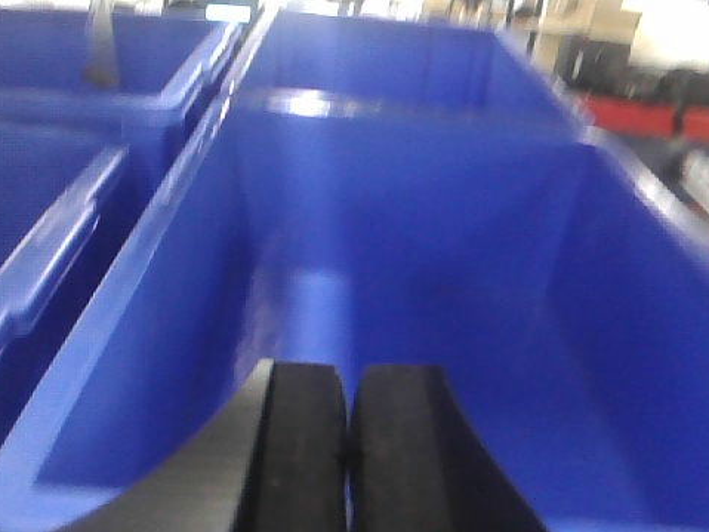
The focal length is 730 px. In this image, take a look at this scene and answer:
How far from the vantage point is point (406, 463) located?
0.09 meters

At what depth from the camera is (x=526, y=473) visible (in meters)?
0.51

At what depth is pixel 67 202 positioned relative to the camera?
427mm

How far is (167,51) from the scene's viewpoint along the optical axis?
2.678ft

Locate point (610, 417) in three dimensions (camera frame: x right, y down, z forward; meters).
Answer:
(0.188, 0.111, 0.550)

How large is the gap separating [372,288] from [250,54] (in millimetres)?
282

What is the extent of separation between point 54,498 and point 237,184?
431 millimetres

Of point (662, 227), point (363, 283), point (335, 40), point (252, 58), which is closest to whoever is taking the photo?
point (662, 227)

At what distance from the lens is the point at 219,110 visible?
606 millimetres

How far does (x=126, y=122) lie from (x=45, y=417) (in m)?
0.30

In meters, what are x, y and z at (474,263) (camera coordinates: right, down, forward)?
(0.114, -0.003, 0.701)

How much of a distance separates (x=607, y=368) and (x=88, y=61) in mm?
584

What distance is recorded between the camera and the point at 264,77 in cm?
84.9

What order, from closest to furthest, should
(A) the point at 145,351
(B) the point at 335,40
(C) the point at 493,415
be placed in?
(A) the point at 145,351 → (C) the point at 493,415 → (B) the point at 335,40

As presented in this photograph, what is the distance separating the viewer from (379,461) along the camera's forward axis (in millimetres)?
93

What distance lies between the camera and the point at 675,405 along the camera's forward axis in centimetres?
46.6

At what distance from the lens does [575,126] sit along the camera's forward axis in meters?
0.66

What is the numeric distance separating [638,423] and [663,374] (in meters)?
0.04

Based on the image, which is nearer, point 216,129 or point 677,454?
point 677,454

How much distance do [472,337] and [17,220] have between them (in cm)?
38.4

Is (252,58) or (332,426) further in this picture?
(252,58)

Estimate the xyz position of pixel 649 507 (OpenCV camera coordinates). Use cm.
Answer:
(18.7, 15.3, 48.0)
